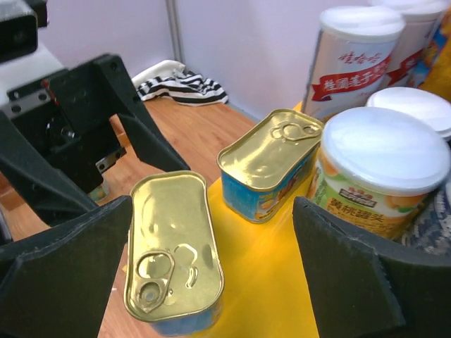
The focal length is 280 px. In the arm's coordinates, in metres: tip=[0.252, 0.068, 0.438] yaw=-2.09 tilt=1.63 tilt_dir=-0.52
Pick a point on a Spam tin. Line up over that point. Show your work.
Spam tin: at (174, 284)
Spot straight below the gripper: (213, 232)
Offset right in the image ~ -0.021 m
Offset up in the image ~ -0.032 m
Image right, in the arm's axes = (cos(yaw), sin(yaw)) = (cos(-2.09), sin(-2.09)) = (-0.496, -0.868)
Image up, in the arm's axes = (-sin(yaw), cos(yaw)) = (0.868, -0.496)
Move = offset right * image right + offset up * image up = -0.021 * (-0.496, -0.868) + (-0.032) * (0.868, -0.496) = (-0.017, 0.034) m
Goal = tip + move = (0.252, 0.068) + (-0.017, 0.034) = (0.235, 0.102) m
Distance to move = sqrt((-0.017)**2 + 0.034**2) = 0.038 m
Already lined up (within 0.02 m)? 0.038 >= 0.02, so no
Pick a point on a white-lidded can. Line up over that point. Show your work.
White-lidded can: at (359, 35)
Spot straight below the gripper: (213, 232)
Offset right in the image ~ 0.110 m
Offset up in the image ~ 0.128 m
Image right, in the arm's axes = (cos(yaw), sin(yaw)) = (cos(-2.09), sin(-2.09)) = (-0.496, -0.868)
Image up, in the arm's axes = (-sin(yaw), cos(yaw)) = (0.868, -0.496)
Move = offset right * image right + offset up * image up = 0.110 * (-0.496, -0.868) + 0.128 * (0.868, -0.496) = (0.057, -0.159) m
Goal = tip + move = (0.252, 0.068) + (0.057, -0.159) = (0.309, -0.091) m
Distance to move = sqrt(0.057**2 + (-0.159)**2) = 0.169 m
Already lined up (within 0.02 m)? 0.169 >= 0.02, so no
